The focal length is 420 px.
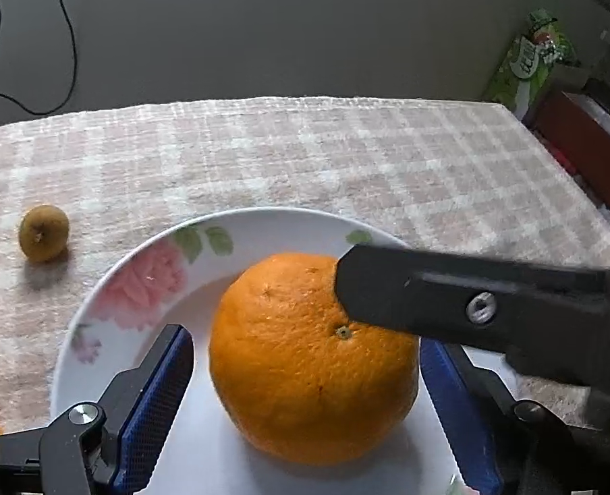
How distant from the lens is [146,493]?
0.116m

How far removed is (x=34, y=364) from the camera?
0.490 feet

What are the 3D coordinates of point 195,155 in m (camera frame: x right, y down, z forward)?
(-0.069, -0.057, 0.249)

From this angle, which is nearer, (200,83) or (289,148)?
(289,148)

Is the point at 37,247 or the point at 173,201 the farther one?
the point at 173,201

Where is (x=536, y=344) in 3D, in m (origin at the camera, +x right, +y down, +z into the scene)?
(0.034, 0.015, 0.053)

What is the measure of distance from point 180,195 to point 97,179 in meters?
0.053

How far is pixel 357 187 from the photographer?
264 mm

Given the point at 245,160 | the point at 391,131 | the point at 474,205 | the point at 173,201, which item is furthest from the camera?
the point at 391,131

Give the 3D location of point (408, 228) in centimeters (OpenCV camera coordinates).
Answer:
(6.4, -1.2, 25.1)

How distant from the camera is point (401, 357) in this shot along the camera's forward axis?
123 millimetres

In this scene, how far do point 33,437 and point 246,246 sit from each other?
0.419 feet

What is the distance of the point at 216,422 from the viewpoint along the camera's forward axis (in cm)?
15.1

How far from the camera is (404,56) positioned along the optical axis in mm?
665

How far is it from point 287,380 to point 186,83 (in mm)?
548

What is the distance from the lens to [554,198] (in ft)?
1.038

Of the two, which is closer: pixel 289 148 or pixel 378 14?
pixel 289 148

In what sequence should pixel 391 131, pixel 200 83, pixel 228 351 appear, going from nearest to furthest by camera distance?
pixel 228 351
pixel 391 131
pixel 200 83

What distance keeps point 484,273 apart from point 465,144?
0.296 meters

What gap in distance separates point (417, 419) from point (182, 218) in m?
0.155

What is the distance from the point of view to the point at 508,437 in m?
0.072

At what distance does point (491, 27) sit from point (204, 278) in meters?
0.777

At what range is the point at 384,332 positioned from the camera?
12.4cm
